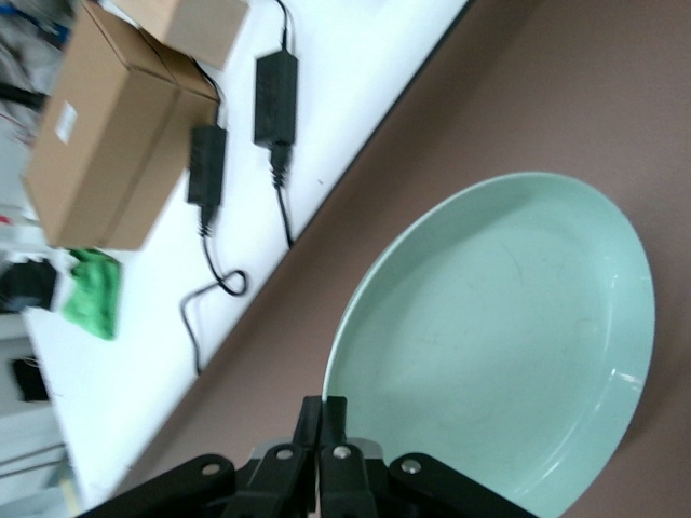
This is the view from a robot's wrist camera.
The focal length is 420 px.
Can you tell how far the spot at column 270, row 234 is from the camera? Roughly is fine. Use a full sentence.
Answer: The spot at column 270, row 234 has a depth from the camera of 0.50 meters.
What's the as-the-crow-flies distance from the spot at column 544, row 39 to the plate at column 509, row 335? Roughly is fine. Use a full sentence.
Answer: The 3D distance between the spot at column 544, row 39 and the plate at column 509, row 335 comes to 0.27 meters.
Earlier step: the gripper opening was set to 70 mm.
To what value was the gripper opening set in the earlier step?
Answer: 70 mm.
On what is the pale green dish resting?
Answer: On the brown surface.
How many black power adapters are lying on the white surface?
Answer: There are two black power adapters on the white surface.
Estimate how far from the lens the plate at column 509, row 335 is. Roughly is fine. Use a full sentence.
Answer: The z-distance from the camera to the plate at column 509, row 335 is 0.19 meters.
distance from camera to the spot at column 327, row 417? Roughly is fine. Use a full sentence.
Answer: The spot at column 327, row 417 has a depth from the camera of 0.14 meters.
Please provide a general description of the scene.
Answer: A pale green plate rests on a brown surface, with the black gripper at the bottom edge of the view. Beyond it is a white surface holding cardboard boxes, black power adapters with cables, and a bright green cloth. Further assorted items are visible in the blurred background at the left.
